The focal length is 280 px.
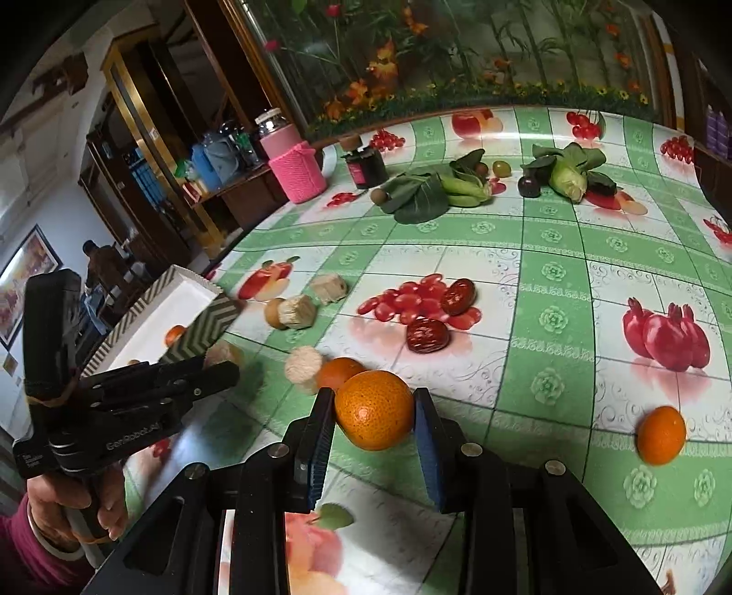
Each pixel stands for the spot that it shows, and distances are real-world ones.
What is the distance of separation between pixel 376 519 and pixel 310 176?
50.2 centimetres

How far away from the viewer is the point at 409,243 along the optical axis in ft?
0.875

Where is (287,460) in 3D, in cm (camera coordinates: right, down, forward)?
(-2.4, 4.0, 7.4)

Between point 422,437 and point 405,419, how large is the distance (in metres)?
0.013

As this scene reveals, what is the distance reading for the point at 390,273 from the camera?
245 mm

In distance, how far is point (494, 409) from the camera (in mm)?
138

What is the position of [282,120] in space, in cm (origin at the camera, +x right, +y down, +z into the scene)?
(-14.9, -35.5, 37.8)

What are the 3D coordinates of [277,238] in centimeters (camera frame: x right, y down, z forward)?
(-14.0, -13.3, 40.1)

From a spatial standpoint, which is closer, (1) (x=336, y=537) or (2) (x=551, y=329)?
(1) (x=336, y=537)

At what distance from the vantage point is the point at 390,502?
4.83 inches

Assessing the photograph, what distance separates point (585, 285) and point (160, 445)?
1.277ft

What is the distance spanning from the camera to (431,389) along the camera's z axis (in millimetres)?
160

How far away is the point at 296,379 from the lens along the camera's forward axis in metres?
0.178

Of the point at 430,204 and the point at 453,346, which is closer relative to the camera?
the point at 453,346

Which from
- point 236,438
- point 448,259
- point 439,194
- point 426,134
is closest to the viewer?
point 236,438

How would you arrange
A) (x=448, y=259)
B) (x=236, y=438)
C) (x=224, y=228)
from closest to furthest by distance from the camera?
(x=236, y=438), (x=448, y=259), (x=224, y=228)

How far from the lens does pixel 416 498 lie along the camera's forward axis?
0.120m

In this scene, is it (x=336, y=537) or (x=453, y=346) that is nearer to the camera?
(x=336, y=537)

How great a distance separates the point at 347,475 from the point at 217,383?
104 millimetres

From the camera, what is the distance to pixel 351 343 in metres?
0.206

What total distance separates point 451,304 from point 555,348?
7.5 centimetres

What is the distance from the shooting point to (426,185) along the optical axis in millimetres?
274

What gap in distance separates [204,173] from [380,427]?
1925 millimetres
